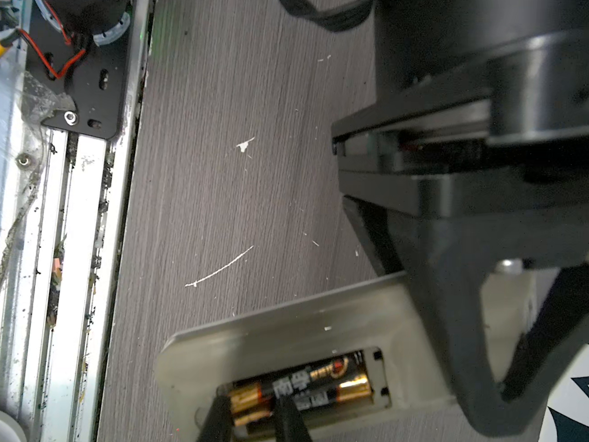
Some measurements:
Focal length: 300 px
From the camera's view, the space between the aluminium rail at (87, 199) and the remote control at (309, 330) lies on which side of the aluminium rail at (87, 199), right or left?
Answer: Right
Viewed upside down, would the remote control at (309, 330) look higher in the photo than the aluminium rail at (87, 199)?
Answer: Yes
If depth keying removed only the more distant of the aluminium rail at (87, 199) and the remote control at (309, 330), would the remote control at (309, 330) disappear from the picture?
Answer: No
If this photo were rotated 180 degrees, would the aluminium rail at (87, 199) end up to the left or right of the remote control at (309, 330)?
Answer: Right
